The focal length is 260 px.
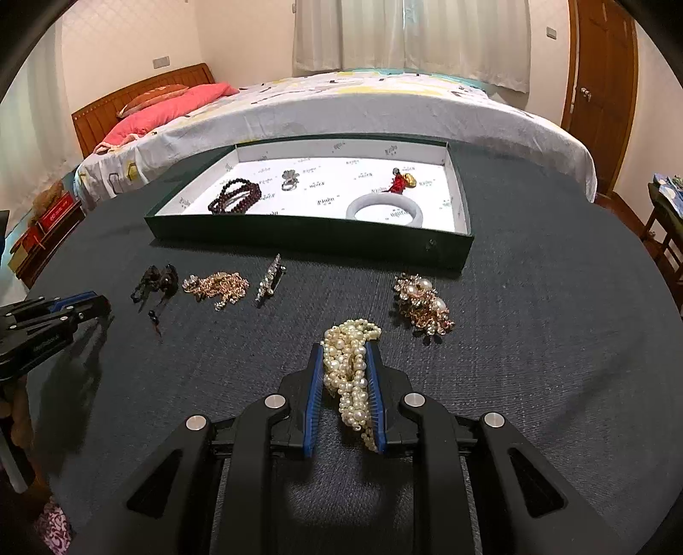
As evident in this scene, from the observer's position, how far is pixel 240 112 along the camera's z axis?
50.2 cm

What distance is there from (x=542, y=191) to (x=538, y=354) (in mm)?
299

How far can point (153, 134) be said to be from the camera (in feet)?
2.152

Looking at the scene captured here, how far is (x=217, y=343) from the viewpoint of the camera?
0.157 metres

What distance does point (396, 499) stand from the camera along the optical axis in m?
0.092

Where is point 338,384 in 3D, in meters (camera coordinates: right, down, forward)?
(-0.003, 0.044, 0.111)

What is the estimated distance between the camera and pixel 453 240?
0.535 ft

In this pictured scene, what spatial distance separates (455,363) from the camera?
0.451 feet

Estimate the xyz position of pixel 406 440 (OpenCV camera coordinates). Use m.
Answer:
(0.017, 0.043, 0.063)

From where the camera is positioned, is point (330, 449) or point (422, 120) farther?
point (422, 120)

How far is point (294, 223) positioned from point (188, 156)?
2.113 feet

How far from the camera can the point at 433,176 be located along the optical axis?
0.285 metres

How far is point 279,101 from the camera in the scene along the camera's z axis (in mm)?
479

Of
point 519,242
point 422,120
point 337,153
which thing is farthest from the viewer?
point 422,120

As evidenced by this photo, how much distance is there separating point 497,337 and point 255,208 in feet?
0.836

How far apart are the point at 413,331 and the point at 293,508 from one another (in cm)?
12.2
